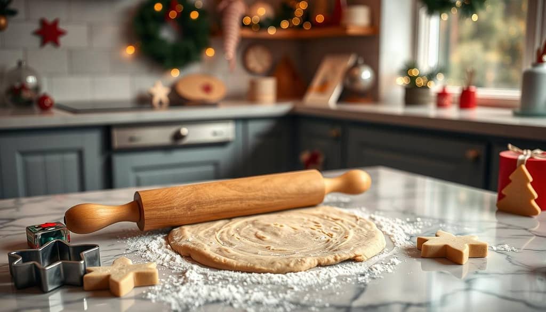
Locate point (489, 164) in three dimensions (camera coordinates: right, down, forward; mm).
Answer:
(745, 28, 1813)

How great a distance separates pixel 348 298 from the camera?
635 millimetres

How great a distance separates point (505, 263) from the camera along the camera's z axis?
2.47 ft

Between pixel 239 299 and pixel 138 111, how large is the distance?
1.85 m

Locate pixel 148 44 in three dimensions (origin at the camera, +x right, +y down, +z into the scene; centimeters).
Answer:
(-68, -61, 288)

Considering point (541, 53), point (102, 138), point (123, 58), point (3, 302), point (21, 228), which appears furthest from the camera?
point (123, 58)

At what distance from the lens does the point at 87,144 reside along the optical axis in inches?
89.2

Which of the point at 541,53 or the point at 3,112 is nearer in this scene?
the point at 541,53

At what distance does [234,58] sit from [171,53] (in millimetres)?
407

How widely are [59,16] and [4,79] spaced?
44 centimetres

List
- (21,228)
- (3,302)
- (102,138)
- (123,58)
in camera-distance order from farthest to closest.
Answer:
1. (123,58)
2. (102,138)
3. (21,228)
4. (3,302)

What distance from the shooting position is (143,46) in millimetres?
2883

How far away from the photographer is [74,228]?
2.69ft

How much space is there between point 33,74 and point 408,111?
70.2 inches

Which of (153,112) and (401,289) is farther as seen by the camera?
(153,112)

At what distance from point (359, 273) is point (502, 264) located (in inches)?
8.3

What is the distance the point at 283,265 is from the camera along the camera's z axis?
718 mm

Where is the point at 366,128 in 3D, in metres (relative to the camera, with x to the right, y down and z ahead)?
(0.42, -0.12, 2.36)

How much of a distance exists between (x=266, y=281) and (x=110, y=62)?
2446 millimetres

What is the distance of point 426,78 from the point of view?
249 centimetres

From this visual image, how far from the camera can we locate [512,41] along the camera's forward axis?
7.65 feet

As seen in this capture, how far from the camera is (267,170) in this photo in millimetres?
2764
